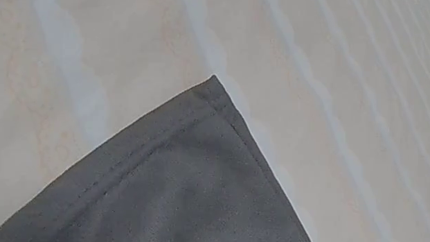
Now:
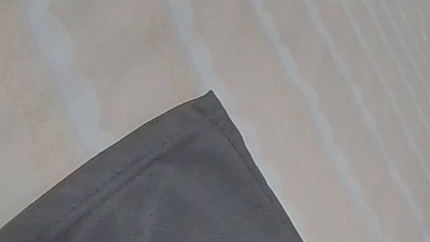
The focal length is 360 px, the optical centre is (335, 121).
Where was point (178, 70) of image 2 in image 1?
[192, 68]
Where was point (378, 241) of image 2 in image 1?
out of view
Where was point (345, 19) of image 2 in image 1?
[358, 21]
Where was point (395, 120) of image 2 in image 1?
[406, 124]
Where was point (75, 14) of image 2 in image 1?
[85, 6]
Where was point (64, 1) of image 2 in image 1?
out of view
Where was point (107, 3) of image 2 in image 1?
out of view
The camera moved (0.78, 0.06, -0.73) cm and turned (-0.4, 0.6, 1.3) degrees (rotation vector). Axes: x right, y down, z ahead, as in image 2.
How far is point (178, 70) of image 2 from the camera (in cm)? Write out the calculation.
Same point in image 1: (192, 68)
Lens distortion: too large to triangulate
Depth by eye ≈ 17.9 cm
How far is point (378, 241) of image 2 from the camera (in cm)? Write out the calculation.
Same point in image 1: out of view, so can't triangulate
Depth by eye ≈ 28.5 cm
